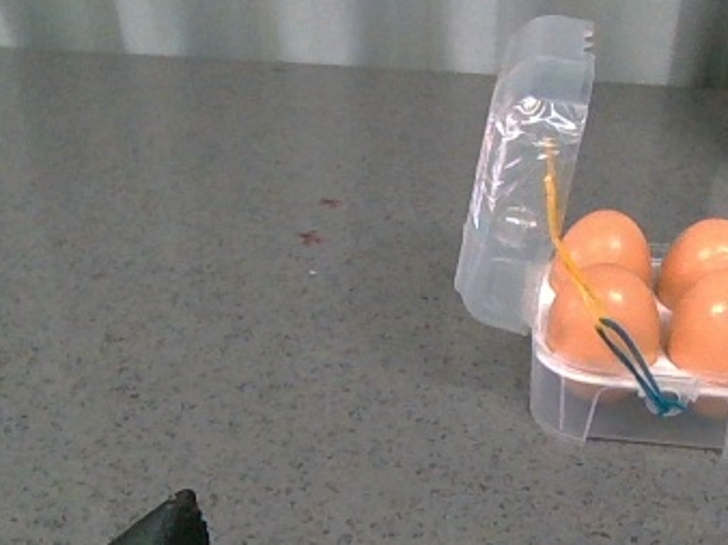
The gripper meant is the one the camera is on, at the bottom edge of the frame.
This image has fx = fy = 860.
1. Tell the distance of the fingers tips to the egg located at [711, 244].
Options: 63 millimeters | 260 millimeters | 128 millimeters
260 millimeters
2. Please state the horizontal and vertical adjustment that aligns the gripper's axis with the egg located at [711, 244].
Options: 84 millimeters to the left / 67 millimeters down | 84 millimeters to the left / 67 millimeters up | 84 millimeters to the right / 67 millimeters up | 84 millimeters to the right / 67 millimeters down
84 millimeters to the right / 67 millimeters down
